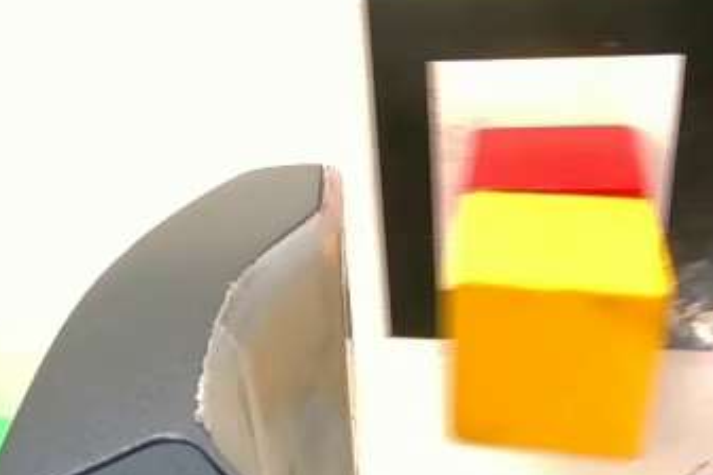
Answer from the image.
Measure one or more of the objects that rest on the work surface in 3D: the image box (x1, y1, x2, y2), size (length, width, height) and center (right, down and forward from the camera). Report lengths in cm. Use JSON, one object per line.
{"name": "red cube", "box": [465, 125, 649, 197], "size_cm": [4.1, 0.7, 3.1], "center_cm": [4.9, -2.1, 20.8]}

